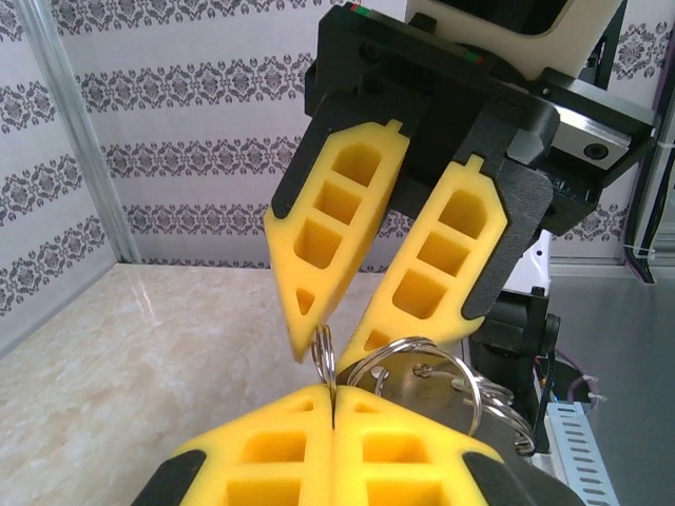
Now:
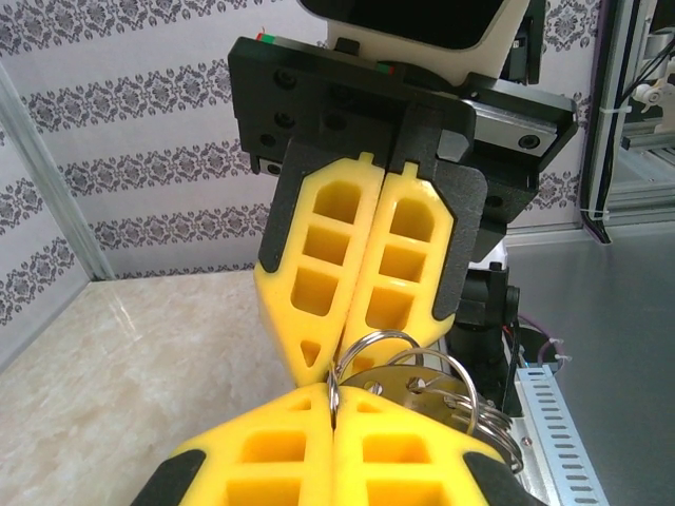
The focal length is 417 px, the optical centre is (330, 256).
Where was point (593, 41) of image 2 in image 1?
[658, 72]
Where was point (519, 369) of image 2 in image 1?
[549, 404]
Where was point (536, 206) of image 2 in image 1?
[576, 236]
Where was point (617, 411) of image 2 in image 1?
[655, 463]
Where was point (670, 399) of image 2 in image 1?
out of view
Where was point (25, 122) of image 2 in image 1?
[76, 100]
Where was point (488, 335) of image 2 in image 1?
[520, 364]
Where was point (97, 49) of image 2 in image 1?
[154, 35]
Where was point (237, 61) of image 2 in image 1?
moved
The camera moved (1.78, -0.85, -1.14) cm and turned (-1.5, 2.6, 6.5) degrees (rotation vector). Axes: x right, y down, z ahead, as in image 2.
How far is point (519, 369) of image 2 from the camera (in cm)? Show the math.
Match in image 1: (549, 404)
Lens distortion: small
Corrected for the turn = (549, 404) rotated by (1.5, -2.6, -6.5) degrees = (538, 365)
Disparity in x = 538 - 519 = 19 px
Pixels from centre = 538 - 330 = 208 px
Depth = (focal length * move right - pixels from centre * move ahead) / disparity = (417 * 1.78 - 208 * (-1.14)) / 19 = (742.26 - (-237.12)) / 19 = 979.38 / 19 = 51.5 cm
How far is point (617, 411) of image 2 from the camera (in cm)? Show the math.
Match in image 1: (655, 463)
Lens distortion: small
Corrected for the turn = (655, 463) rotated by (1.5, -2.6, -6.5) degrees = (642, 408)
Disparity in x = 642 - 617 = 25 px
Pixels from centre = 642 - 330 = 312 px
Depth = (focal length * move right - pixels from centre * move ahead) / disparity = (417 * 1.78 - 312 * (-1.14)) / 25 = (742.26 - (-355.68)) / 25 = 1097.94 / 25 = 43.9 cm
